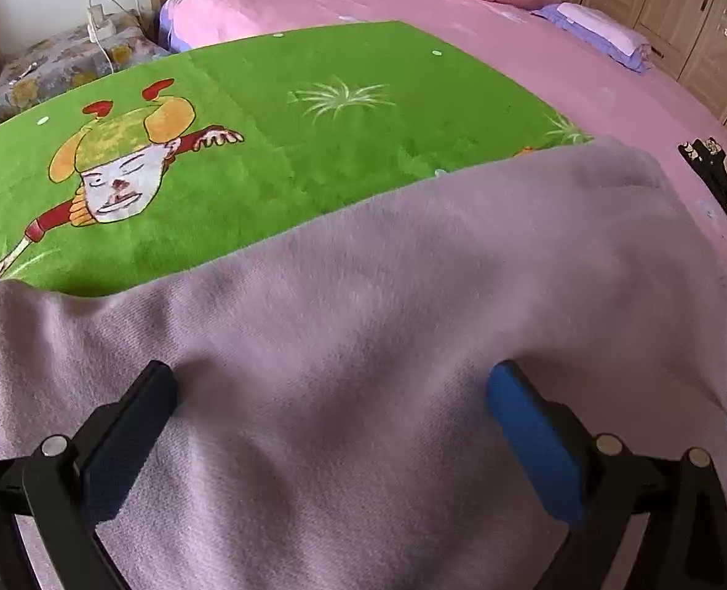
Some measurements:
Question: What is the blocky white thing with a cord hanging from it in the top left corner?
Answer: Charger

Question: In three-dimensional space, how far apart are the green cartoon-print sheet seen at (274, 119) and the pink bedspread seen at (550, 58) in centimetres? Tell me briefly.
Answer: It comes to 71.7 centimetres.

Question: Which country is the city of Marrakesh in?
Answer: Morocco

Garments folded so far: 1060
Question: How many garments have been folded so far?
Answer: So far, 1060 garments have been folded.

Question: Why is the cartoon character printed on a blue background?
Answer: The background around the cartoon character is actually green, not blue.

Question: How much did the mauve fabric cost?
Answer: The photo can't tell us what the mauve fabric cost.

